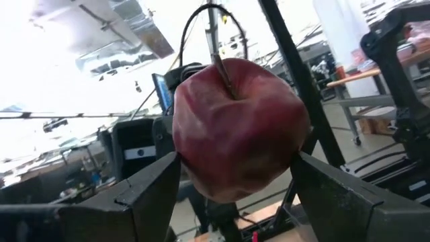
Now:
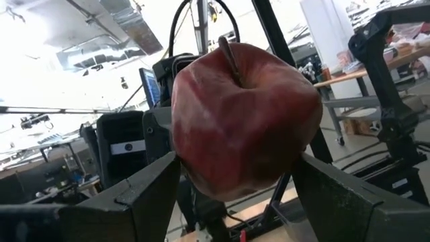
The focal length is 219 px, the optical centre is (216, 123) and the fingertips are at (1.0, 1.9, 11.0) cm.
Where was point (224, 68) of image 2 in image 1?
[217, 82]
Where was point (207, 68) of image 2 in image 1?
[202, 82]
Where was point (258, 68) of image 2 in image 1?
[249, 81]
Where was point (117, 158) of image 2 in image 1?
[130, 162]
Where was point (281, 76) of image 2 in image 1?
[269, 89]
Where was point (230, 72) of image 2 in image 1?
[223, 85]
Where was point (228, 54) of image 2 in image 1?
[221, 70]
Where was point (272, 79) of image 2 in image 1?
[260, 91]
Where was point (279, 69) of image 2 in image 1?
[268, 82]
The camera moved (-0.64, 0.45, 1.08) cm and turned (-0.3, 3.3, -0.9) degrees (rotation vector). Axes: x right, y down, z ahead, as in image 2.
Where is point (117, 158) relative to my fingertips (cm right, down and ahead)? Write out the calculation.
Same point in image 1: (130, 162)
Lens distortion: small
Corrected for the turn = (130, 162) rotated by (0.3, -3.3, 0.9) degrees = (115, 160)
Parallax in x = 115 - 117 = -2 px, too small to triangulate
Estimated depth ~ 18.6 cm
Right of the camera = (x - centre x) * depth / focal length = (117 - 216) * 18.6 / 219 = -8.4 cm
Down from the camera = (y - centre y) * depth / focal length = (158 - 123) * 18.6 / 219 = 3.0 cm
Offset = (right, down, depth) - fingertips = (-8.4, 3.0, 18.6) - (1.0, 1.9, 11.0) = (-9.4, 1.1, 7.6) cm
Between the fingers? no
